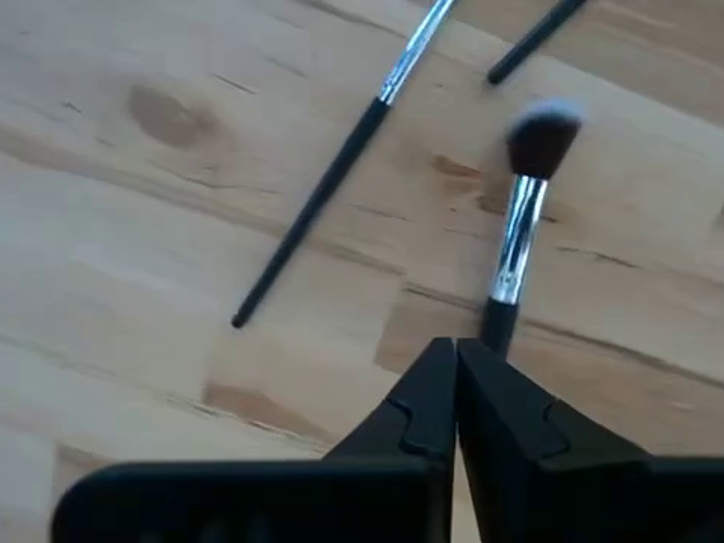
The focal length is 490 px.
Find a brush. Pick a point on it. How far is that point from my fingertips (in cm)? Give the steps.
Where the fingertips would meet: at (461, 356), depth ≈ 10.9 cm
Brush: at (545, 128), depth ≈ 15.9 cm
Ahead = object depth − fingertip depth = 15.9 − 10.9 = 5.0 cm
Right of the fingertips ≈ 3.2 cm
Down from the fingertips ≈ -6.5 cm
Straight-line distance = √(ahead² + right² + down²) = √(5.0² + 3.2² + (-6.5)²) = 8.8 cm
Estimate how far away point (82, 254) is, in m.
0.19
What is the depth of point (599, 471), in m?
0.05
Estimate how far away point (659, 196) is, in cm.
17.9
